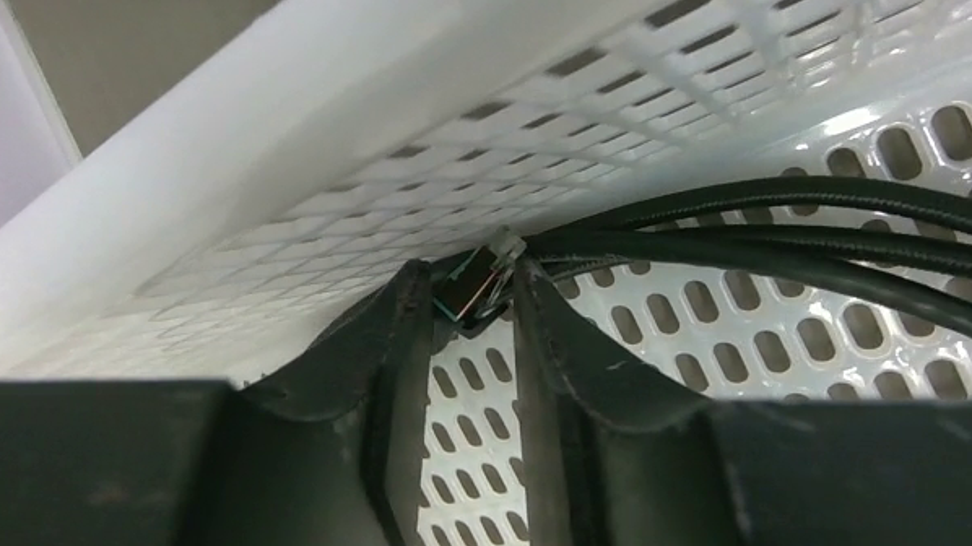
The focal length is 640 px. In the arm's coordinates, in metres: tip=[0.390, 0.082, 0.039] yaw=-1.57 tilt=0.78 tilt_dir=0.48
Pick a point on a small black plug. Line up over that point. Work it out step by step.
Small black plug: at (488, 273)
Spot straight below the gripper: (490, 262)
Gap right in the picture ≈ -0.001 m
Gap up in the picture ≈ -0.003 m
Picture right, in the arm's axes = (cos(yaw), sin(yaw)) = (cos(-1.57), sin(-1.57)) = (0.001, -1.000)
Picture up, in the arm's axes = (-sin(yaw), cos(yaw)) = (1.000, 0.001)
Move = gap right * picture right + gap up * picture up = -0.001 * (0.001, -1.000) + (-0.003) * (1.000, 0.001) = (-0.003, 0.001) m
New position = tip + move = (0.390, 0.082) + (-0.003, 0.001) = (0.387, 0.083) m
Length of the move = sqrt((-0.003)^2 + 0.001^2) = 0.003 m
Lined up to begin with (within 0.02 m)? 0.003 < 0.02, so yes
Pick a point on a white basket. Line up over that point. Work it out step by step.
White basket: at (428, 80)
Spot straight below the gripper: (490, 262)
Gap right in the picture ≈ 0.026 m (measured parallel to the ground, though from here the point appears left of the landing spot)
Gap up in the picture ≈ 0.046 m
Picture right, in the arm's axes = (cos(yaw), sin(yaw)) = (cos(-1.57), sin(-1.57)) = (0.001, -1.000)
Picture up, in the arm's axes = (-sin(yaw), cos(yaw)) = (1.000, 0.001)
Move = gap right * picture right + gap up * picture up = 0.026 * (0.001, -1.000) + 0.046 * (1.000, 0.001) = (0.046, -0.026) m
New position = tip + move = (0.390, 0.082) + (0.046, -0.026) = (0.436, 0.056) m
Length of the move = sqrt(0.046^2 + (-0.026)^2) = 0.053 m
Lined up to begin with (within 0.02 m)? 0.053 >= 0.02, so no
